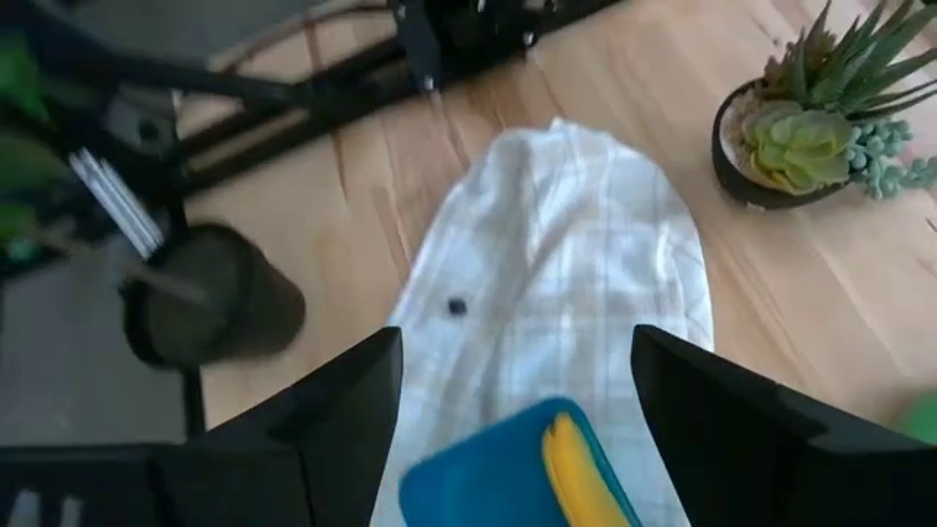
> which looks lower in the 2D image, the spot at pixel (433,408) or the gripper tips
The spot at pixel (433,408) is lower in the 2D image.
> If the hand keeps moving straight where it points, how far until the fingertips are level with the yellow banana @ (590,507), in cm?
12.6 cm forward.
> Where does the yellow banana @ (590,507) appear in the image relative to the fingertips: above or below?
The yellow banana @ (590,507) appears below the fingertips in the image.
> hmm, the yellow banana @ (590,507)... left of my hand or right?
I'm going with right.
